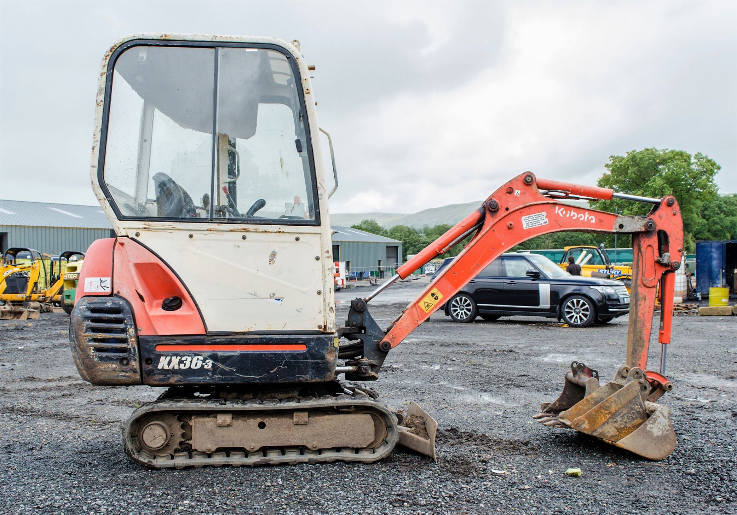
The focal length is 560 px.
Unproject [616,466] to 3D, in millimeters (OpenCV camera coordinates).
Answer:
(1784, 1505, 4027)

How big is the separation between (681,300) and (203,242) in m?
20.5

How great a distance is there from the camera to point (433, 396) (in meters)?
6.28

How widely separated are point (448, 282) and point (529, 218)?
0.87 meters

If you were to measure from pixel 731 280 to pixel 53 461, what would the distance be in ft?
89.1

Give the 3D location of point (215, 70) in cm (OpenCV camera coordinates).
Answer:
(-107, -130, 391)

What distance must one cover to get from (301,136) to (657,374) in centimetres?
345

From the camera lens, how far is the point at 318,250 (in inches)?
153

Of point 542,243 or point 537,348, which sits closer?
point 537,348

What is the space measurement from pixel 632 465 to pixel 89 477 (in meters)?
3.85

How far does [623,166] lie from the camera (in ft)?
163

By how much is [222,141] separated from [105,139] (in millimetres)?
797

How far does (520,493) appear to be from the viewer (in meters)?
3.57

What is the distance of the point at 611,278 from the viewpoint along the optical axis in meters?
22.0

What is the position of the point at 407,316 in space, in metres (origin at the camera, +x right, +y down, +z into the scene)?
(0.32, 0.48, 4.61)

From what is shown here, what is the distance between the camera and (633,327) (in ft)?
15.6

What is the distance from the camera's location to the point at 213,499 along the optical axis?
11.5 feet

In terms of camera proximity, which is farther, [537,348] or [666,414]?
[537,348]

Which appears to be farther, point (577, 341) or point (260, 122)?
point (577, 341)

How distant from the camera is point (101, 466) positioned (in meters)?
4.11

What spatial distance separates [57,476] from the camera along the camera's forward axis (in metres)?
3.92

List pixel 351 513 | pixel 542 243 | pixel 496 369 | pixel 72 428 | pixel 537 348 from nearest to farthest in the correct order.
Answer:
pixel 351 513 < pixel 72 428 < pixel 496 369 < pixel 537 348 < pixel 542 243

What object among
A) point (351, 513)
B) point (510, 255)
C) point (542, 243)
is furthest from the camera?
point (542, 243)
